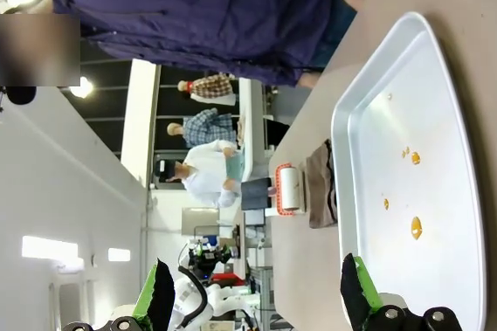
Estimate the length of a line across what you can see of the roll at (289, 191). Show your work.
Actual span ~ 10.9 cm
Opposite edges: (289, 167), (289, 210)
Span in the image = 210 - 167 = 43 px
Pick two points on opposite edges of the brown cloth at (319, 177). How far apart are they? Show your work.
Actual span ~ 16.2 cm
Opposite edges: (318, 147), (323, 226)
Span in the image = sqrt((323 - 318)**2 + (226 - 147)**2) = 79 px
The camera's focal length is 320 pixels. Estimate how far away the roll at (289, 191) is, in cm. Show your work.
Distance = focal length * actual span / span in the image = 320 * 10.9 / 43 = 81.1 cm
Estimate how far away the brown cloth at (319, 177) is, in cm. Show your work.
Distance = focal length * actual span / span in the image = 320 * 16.2 / 79 = 65.6 cm
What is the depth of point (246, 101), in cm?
215.9
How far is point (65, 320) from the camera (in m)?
2.554
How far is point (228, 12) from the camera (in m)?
0.581
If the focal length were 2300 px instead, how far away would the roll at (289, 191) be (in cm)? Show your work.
Distance = focal length * actual span / span in the image = 2300 * 10.9 / 43 = 583.0 cm
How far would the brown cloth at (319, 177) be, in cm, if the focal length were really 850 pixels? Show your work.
Distance = focal length * actual span / span in the image = 850 * 16.2 / 79 = 174.3 cm
